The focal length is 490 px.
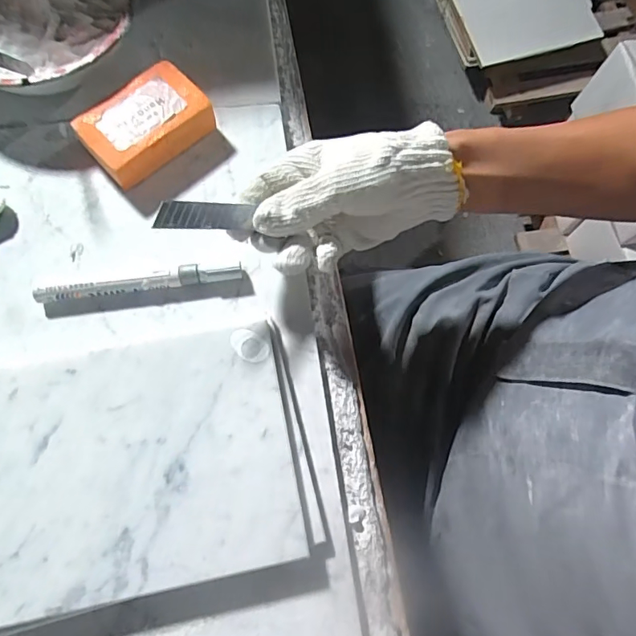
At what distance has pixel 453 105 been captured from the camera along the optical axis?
1.46 metres

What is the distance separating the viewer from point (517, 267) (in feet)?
1.48

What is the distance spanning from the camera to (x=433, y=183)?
1.000 ft

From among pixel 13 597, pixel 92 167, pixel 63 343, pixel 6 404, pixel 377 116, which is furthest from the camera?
pixel 377 116

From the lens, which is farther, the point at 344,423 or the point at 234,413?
the point at 344,423

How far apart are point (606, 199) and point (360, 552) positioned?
11.08 inches

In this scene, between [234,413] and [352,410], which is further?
[352,410]

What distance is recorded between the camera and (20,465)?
0.30 meters

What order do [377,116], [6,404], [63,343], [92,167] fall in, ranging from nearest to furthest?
1. [6,404]
2. [63,343]
3. [92,167]
4. [377,116]

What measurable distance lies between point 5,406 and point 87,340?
6.5 cm

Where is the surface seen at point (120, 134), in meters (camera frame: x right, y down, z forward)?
(-0.148, -0.138, 0.368)

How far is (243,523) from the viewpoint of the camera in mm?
294

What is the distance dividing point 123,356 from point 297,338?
0.386 feet

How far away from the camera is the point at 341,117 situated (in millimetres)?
1598

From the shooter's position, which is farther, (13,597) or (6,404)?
(6,404)

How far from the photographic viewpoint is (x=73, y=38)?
38.9 centimetres

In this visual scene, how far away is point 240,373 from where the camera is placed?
323 mm

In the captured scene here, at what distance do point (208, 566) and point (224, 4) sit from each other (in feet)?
1.55

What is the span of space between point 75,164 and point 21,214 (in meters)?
0.06

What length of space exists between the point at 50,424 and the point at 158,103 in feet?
0.81

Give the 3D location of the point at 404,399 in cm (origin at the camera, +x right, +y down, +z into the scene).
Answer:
(7.9, 7.4, 44.7)

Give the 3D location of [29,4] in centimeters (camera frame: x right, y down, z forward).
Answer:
(-22.7, -24.7, 38.6)

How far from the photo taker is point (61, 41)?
1.276 ft
